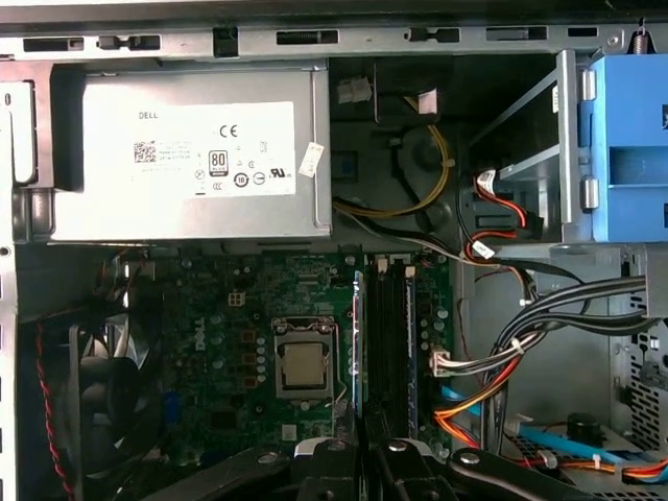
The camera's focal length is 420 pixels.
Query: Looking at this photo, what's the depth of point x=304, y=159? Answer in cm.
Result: around 18.9 cm
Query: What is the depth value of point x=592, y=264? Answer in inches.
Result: around 11.2 in
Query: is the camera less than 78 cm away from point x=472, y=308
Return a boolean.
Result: true
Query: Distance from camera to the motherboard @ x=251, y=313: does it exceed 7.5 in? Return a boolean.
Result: true
